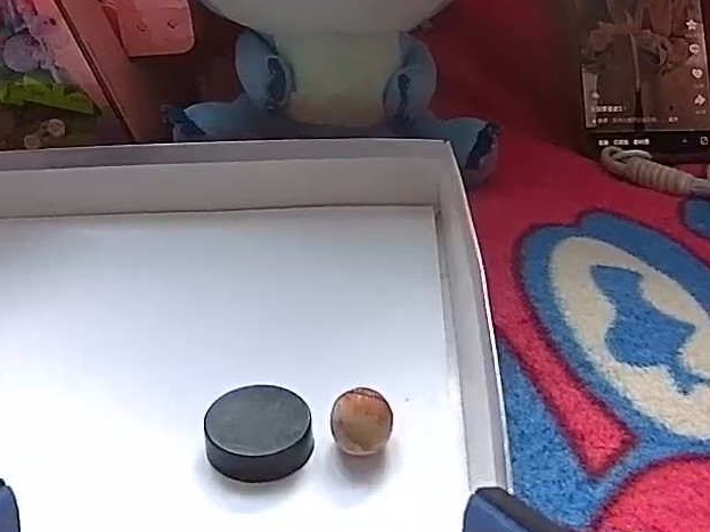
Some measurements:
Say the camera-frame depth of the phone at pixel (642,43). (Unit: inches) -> Roughly 15.8 in.
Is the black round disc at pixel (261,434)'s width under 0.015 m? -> No.
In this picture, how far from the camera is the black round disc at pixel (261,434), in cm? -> Roughly 25.0 cm.
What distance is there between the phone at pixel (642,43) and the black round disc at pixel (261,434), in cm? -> Roughly 30.6 cm.
